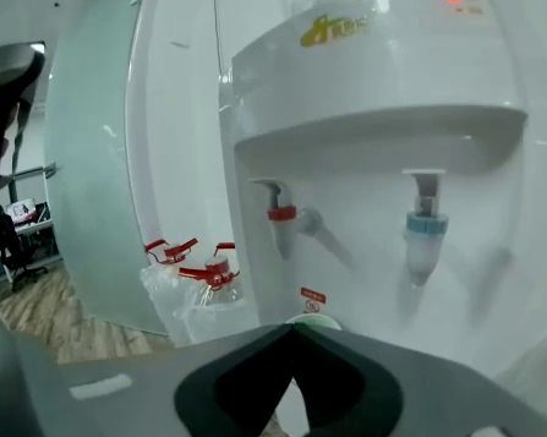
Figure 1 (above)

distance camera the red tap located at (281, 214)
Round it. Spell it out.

Fifteen centimetres.

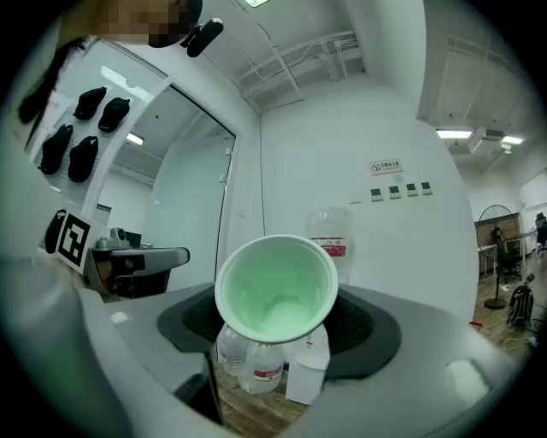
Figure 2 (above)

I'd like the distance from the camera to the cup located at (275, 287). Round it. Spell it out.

Eleven centimetres.

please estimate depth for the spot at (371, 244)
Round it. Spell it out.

Seventy-four centimetres.

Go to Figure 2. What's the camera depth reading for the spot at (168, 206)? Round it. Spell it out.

One hundred eight centimetres.

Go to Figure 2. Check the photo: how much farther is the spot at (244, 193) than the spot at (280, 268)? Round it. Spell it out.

One hundred twenty-five centimetres.

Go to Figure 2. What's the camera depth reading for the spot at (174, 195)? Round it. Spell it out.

One hundred eleven centimetres.

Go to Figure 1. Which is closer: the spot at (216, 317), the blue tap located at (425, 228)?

The blue tap located at (425, 228).

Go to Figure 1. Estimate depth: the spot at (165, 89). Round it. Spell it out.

Sixty-eight centimetres.

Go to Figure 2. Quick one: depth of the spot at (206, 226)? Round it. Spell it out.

One hundred seven centimetres.

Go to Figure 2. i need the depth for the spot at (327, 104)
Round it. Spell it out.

One hundred twenty-three centimetres.

